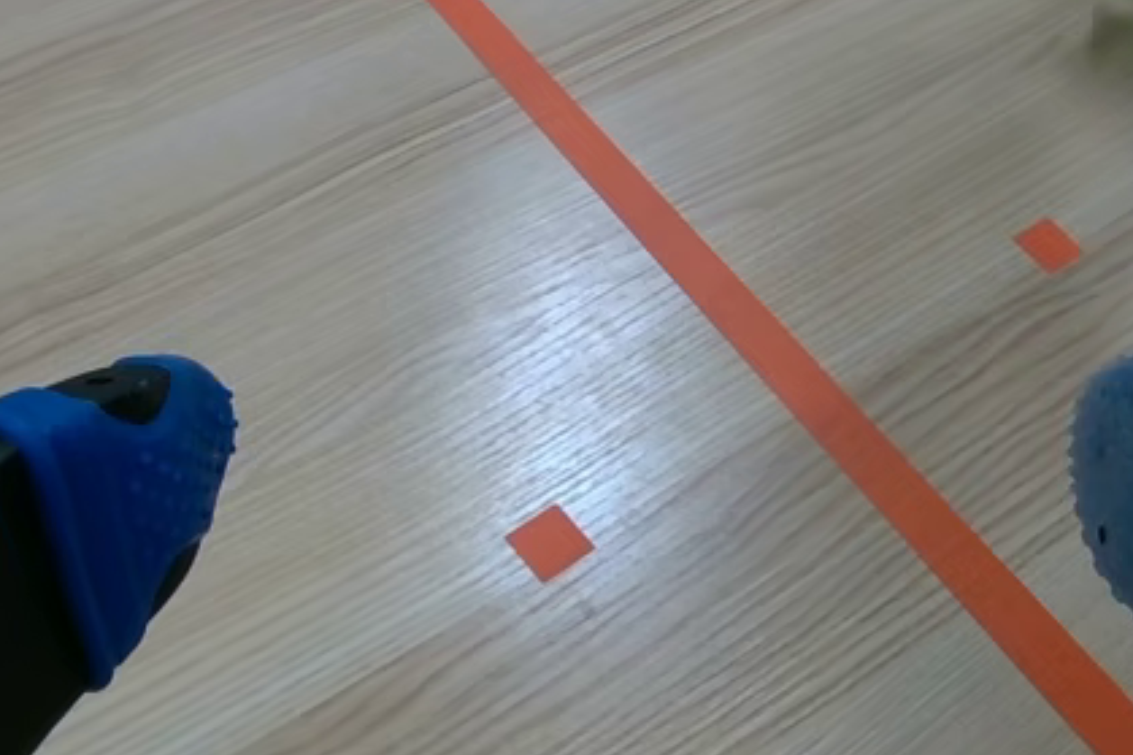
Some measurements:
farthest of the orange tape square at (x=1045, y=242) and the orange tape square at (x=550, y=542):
The orange tape square at (x=1045, y=242)
